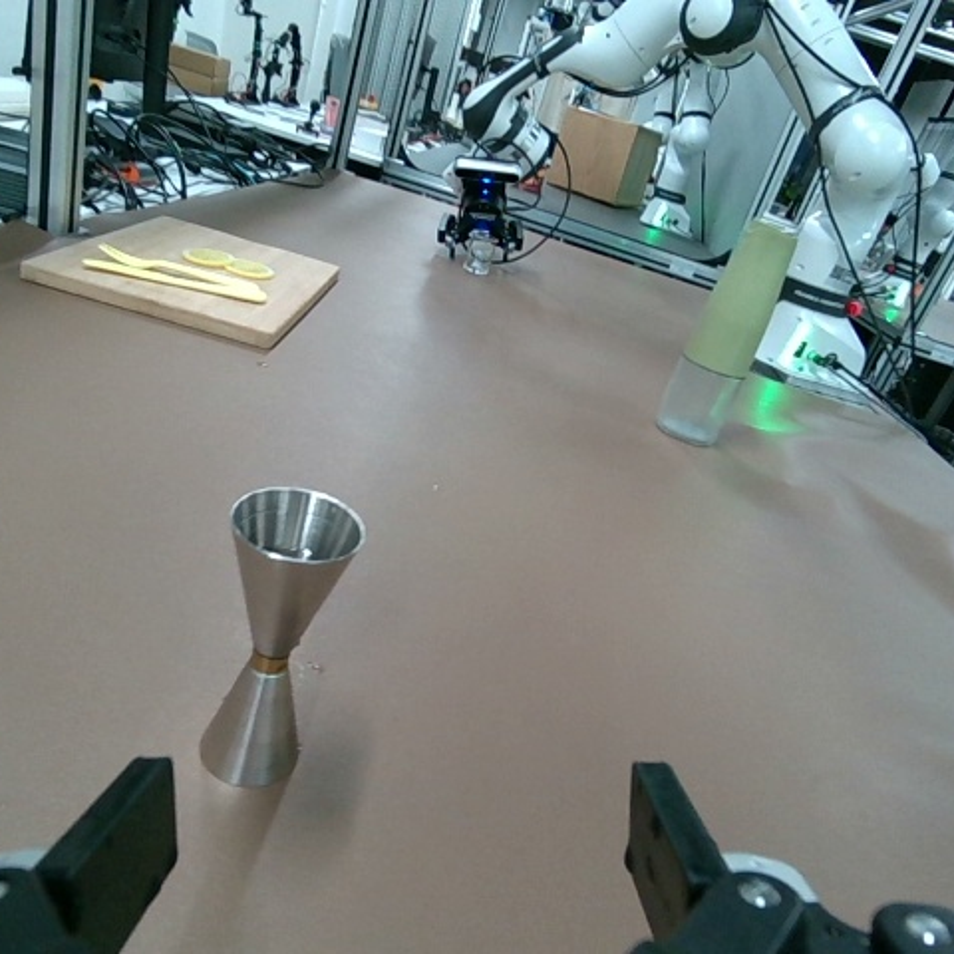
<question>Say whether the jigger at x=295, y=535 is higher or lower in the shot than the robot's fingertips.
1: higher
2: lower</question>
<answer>1</answer>
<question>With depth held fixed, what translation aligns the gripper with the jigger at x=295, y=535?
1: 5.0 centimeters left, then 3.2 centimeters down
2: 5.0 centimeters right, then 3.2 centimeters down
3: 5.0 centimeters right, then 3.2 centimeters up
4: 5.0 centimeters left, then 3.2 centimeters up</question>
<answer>4</answer>
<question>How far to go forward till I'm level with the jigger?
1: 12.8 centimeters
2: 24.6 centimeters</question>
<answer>1</answer>
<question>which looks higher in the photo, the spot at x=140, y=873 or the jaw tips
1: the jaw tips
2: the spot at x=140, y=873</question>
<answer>1</answer>
